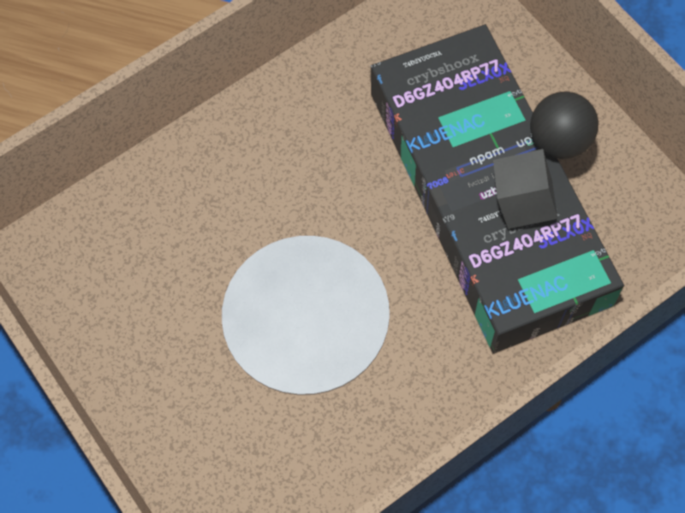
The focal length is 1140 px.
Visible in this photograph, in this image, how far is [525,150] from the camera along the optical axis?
68.6cm

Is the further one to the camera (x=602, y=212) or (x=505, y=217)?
(x=602, y=212)

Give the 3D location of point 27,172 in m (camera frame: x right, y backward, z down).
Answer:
(-0.190, -0.687, -0.051)

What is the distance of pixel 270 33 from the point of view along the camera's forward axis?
734 millimetres

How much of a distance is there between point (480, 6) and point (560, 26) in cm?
5.9

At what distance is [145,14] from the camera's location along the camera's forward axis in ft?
2.561

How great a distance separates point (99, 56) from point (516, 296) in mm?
328

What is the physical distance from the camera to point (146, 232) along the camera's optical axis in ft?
2.346

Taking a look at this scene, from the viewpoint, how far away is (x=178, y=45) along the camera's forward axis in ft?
2.239

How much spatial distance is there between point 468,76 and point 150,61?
0.639ft

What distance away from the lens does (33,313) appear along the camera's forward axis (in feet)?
2.287

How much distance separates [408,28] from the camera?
766 millimetres

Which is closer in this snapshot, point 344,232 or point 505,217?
point 505,217

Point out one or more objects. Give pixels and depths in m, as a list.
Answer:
- block [525, 189]: 0.635 m
- coaster [306, 315]: 0.687 m

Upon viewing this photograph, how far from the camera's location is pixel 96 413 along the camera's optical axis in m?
0.672

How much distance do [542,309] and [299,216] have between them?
6.54 inches

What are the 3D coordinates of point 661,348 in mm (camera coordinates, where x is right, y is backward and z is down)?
(190, -679, 55)

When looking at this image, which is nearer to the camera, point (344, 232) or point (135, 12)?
point (344, 232)
